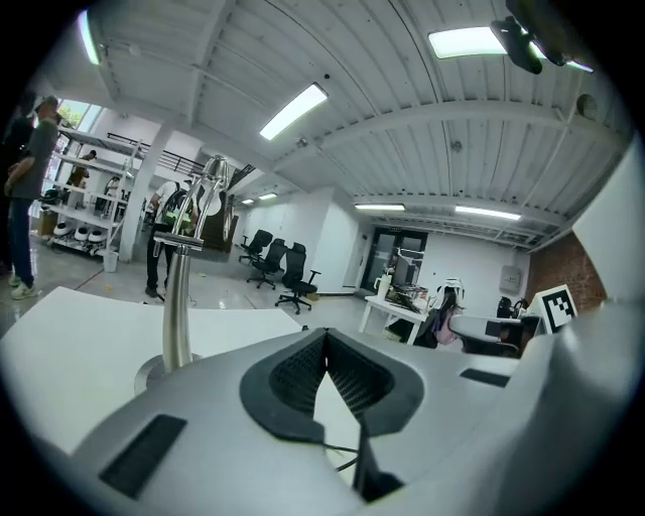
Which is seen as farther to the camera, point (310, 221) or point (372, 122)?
point (310, 221)

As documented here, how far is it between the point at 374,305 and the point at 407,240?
367.7 cm

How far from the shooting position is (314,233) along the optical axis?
3.64 metres

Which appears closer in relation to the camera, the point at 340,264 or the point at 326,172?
the point at 326,172

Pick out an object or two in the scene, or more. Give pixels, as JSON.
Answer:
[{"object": "pole", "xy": [178, 301]}]

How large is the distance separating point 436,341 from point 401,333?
0.46m

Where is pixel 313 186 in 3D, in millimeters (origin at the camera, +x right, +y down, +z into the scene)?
(-264, -1859, 3956)

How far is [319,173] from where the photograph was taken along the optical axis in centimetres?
321.6

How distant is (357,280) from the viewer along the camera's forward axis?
194.43 inches

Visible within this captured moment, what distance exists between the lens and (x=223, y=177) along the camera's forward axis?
0.811ft

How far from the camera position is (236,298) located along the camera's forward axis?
7.137ft

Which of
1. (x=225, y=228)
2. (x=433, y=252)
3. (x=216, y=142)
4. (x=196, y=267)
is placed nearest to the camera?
(x=216, y=142)

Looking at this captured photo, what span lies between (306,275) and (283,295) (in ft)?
3.00

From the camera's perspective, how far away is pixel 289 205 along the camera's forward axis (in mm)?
4561

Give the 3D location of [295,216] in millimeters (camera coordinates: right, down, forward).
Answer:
(-800, -1111, 4263)

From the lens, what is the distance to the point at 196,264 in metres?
2.80

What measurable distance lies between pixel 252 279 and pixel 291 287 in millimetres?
1381

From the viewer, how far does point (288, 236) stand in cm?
425.6
